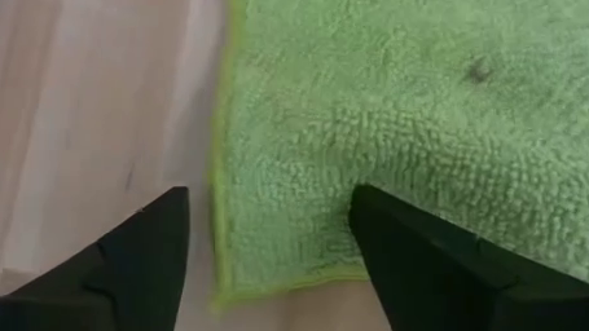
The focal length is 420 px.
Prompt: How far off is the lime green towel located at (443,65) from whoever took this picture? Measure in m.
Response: about 0.095 metres

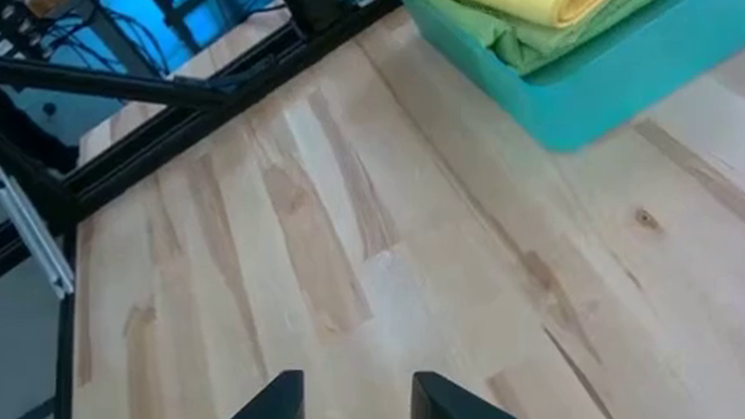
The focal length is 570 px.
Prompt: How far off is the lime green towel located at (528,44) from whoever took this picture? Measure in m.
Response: about 0.396 metres

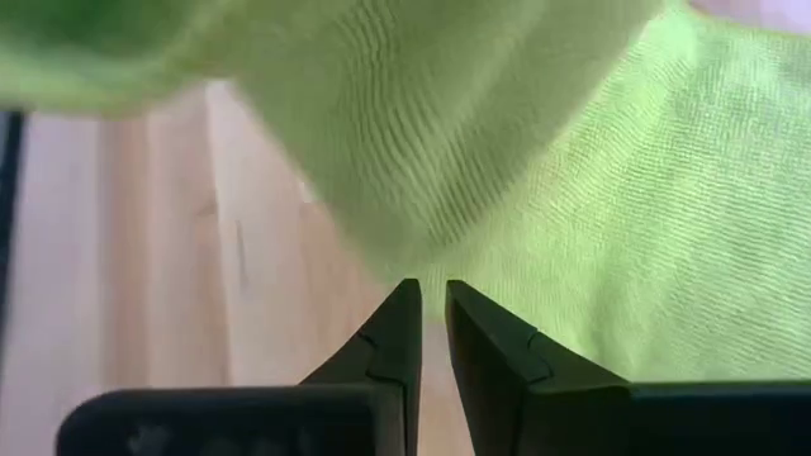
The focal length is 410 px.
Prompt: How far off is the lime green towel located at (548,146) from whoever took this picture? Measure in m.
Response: about 0.132 metres

